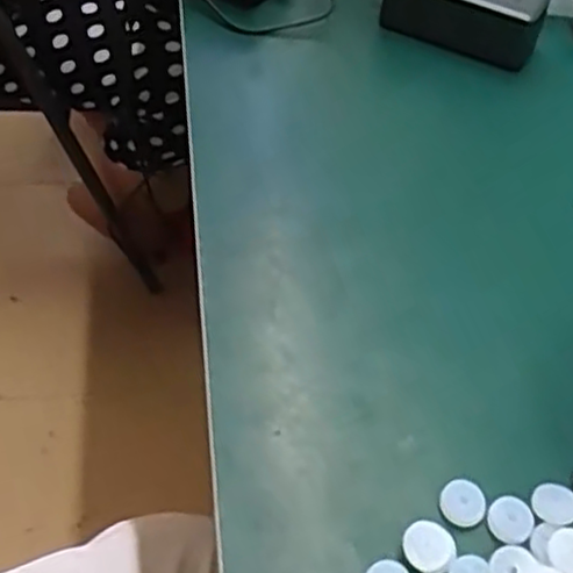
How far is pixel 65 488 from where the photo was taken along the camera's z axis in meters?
1.228

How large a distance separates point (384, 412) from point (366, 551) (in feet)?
0.269

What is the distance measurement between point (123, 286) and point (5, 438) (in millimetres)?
375

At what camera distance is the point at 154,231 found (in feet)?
4.696

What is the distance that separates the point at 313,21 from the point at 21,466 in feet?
2.769

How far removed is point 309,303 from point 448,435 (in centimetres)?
11.1

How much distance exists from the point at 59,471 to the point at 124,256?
0.432 m

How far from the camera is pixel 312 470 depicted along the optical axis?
413 mm

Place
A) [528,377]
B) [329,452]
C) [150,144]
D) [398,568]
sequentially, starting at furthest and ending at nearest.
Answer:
[150,144] > [528,377] > [329,452] > [398,568]

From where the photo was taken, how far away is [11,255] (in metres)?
1.675

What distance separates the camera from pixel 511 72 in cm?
68.8

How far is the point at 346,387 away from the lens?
1.486 ft

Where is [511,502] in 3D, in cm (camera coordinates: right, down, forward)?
(10.9, 10.4, 40.4)

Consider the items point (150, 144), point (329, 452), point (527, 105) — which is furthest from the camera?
point (150, 144)

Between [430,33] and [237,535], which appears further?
[430,33]

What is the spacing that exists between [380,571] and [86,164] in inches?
43.63

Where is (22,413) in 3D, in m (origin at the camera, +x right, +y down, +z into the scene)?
(-0.416, 0.198, 1.284)

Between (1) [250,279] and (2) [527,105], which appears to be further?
(2) [527,105]

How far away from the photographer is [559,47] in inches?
28.21

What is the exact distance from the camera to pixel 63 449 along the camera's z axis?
4.119ft

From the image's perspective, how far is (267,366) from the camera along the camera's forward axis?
0.456 m

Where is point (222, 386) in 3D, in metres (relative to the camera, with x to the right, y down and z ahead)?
(-0.035, 0.054, 0.445)
